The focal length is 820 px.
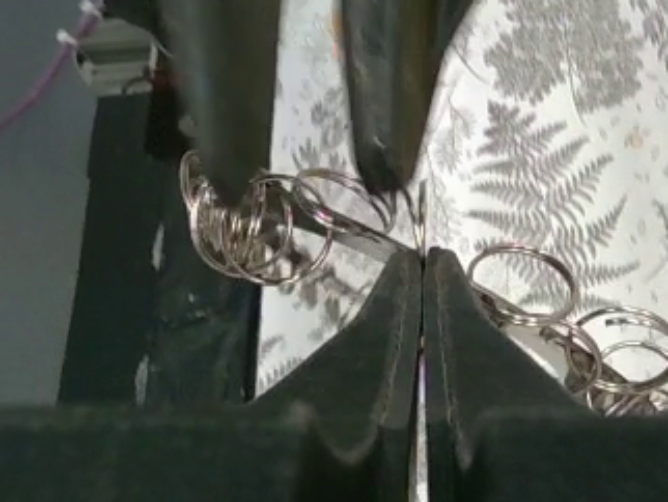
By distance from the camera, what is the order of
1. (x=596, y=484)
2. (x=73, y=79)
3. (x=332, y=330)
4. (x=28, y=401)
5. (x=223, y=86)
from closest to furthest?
(x=596, y=484), (x=223, y=86), (x=332, y=330), (x=28, y=401), (x=73, y=79)

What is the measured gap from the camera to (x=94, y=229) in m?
0.573

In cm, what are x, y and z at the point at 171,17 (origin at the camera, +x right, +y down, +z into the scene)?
(-2.2, -3.2, 11.2)

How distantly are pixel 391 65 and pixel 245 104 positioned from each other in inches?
1.01

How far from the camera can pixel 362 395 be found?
8.4cm

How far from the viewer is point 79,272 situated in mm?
563

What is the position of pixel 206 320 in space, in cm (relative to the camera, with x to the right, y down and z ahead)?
(-7.8, 4.2, 53.3)

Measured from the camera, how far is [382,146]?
108 mm

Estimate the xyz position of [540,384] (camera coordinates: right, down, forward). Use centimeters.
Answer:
(2.2, 1.4, 8.5)

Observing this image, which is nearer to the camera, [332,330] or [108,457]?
[108,457]

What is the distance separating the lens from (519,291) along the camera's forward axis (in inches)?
19.23

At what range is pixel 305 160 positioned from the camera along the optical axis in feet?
1.808

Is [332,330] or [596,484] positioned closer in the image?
[596,484]

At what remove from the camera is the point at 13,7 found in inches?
25.94

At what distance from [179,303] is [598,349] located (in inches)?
10.32

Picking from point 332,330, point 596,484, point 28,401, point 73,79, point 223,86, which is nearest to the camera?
point 596,484

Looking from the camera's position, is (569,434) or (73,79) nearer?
(569,434)

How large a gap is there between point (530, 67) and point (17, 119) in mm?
375

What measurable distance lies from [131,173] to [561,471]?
0.571 metres

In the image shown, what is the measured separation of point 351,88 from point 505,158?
1.397 ft

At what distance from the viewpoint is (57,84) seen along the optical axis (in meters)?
0.623

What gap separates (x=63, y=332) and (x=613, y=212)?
14.08 inches

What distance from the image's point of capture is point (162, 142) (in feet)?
1.907
